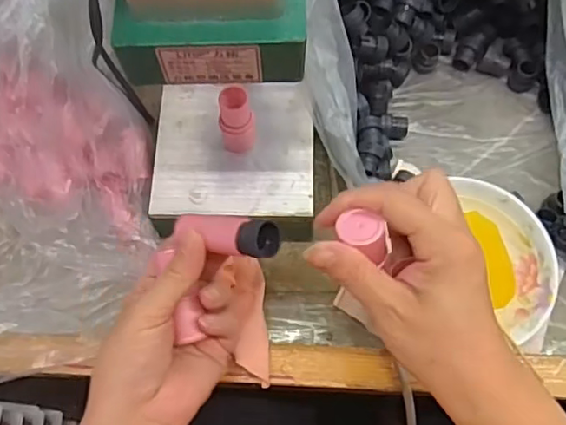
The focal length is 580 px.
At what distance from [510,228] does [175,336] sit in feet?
0.882

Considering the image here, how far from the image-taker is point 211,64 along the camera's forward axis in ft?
0.944

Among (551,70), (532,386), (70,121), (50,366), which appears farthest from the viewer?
(551,70)

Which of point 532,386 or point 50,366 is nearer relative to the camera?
point 532,386

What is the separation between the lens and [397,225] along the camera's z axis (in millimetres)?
296

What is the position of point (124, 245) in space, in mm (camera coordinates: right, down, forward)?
(-113, 24, 413)

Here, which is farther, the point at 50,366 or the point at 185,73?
the point at 50,366

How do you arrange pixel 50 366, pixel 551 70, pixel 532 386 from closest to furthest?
pixel 532 386, pixel 50 366, pixel 551 70

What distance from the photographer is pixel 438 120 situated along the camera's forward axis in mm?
509

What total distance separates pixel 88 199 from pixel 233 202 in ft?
0.342

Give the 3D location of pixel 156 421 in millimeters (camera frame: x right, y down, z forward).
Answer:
(-69, 115, 317)

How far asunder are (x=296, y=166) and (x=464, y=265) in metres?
0.185

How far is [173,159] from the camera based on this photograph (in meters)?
0.449

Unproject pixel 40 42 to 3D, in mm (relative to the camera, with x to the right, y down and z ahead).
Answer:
(-176, -123, 417)

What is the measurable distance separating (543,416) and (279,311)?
0.211 metres

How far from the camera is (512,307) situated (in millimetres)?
435

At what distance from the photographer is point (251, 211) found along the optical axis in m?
0.427

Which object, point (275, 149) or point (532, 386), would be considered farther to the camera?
point (275, 149)

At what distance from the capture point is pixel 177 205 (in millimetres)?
428

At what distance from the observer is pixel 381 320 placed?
294 mm

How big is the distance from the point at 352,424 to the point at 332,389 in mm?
204

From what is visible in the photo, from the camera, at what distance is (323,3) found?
0.434m

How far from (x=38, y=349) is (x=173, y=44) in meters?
0.250
